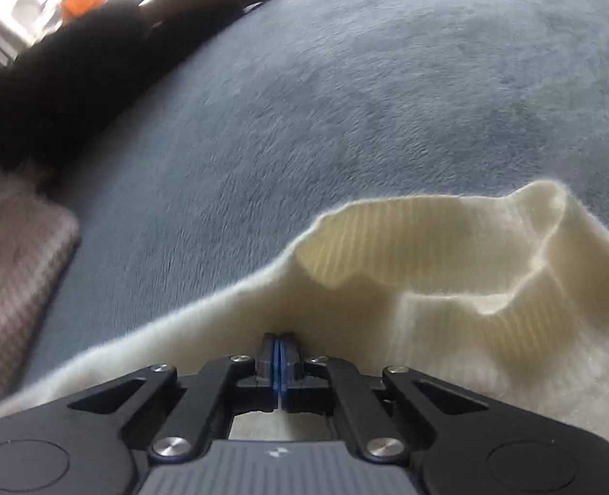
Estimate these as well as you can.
> Say the depth of the spot at pixel column 517, row 60.
Its depth is about 193 millimetres.
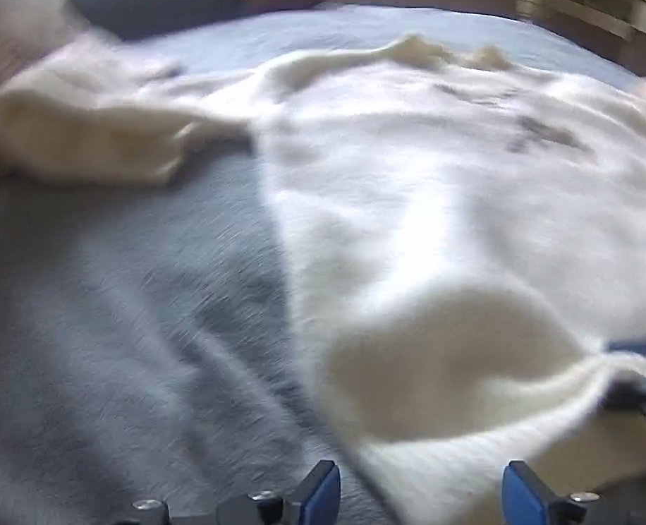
> Say the depth of the spot at pixel column 621, row 118.
Its depth is about 498 millimetres.
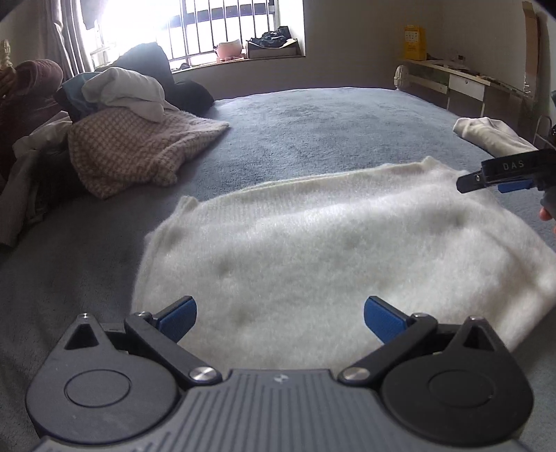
> Say the depth of the spot at pixel column 73, row 121.
Its depth is about 358 millimetres.
